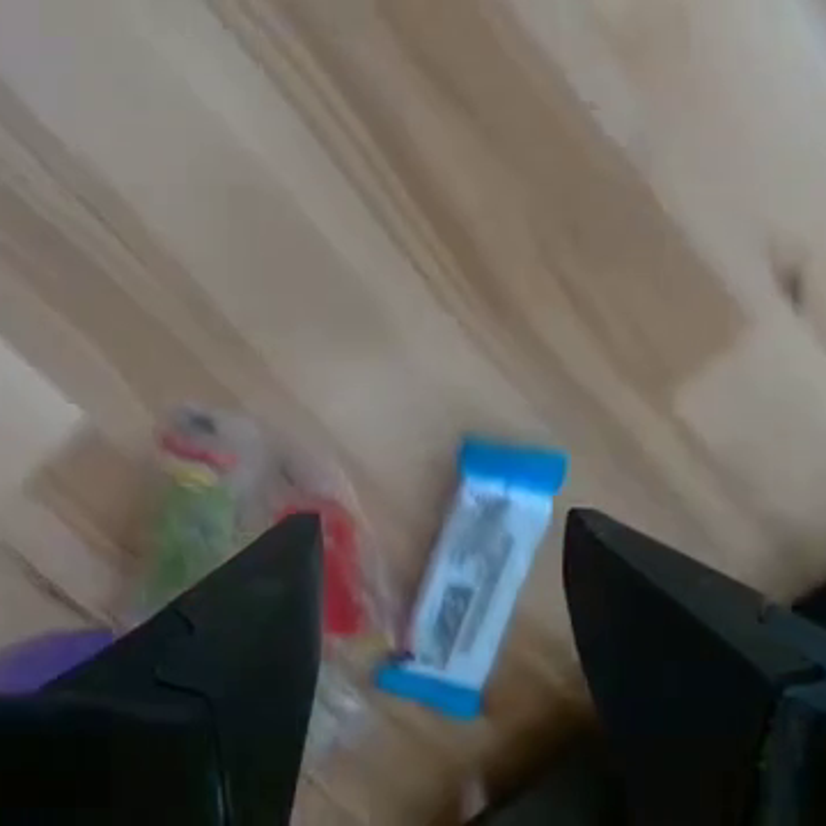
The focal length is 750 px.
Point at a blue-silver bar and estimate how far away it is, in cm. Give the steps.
Pixel: (473, 572)
Opposite edges: (432, 557), (520, 590)
Span in pixels = sqrt((520 - 432)**2 + (590 - 557)**2) = 94 px
Real span ~ 3.0 cm
Distance = focal length * real span / span in pixels = 750 * 3.0 / 94 = 23.9 cm
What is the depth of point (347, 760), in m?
0.261
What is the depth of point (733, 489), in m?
0.237
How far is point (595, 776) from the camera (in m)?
0.243
